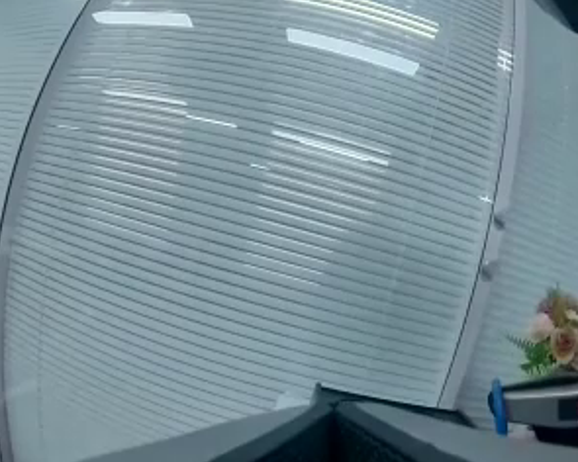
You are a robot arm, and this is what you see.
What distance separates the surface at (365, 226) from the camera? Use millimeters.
Approx. 542 mm

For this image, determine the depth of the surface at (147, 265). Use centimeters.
Approx. 57.2 cm

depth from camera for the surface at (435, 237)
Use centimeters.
Approx. 52.7 cm

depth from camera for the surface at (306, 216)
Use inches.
Approx. 21.7 in

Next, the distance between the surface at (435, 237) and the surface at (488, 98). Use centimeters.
Approx. 34.5 cm

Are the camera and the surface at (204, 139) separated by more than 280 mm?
Yep

